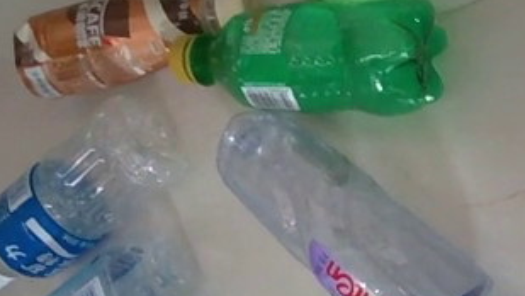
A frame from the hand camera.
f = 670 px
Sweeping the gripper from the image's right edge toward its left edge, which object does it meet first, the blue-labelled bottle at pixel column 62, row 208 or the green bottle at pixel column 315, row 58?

the green bottle

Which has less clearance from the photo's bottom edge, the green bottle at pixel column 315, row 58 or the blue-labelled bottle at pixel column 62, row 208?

the blue-labelled bottle

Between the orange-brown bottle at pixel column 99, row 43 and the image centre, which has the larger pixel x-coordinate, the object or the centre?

the centre

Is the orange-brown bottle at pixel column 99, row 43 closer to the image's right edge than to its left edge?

no

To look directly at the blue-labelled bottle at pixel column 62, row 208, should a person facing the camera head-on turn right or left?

right

